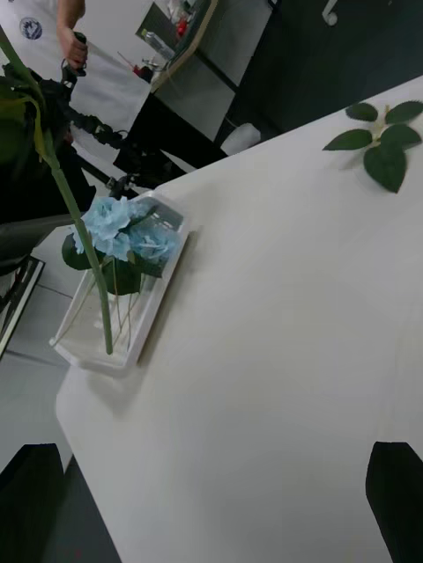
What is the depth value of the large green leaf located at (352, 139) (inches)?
17.2 in.
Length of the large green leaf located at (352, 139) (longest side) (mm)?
49 mm.
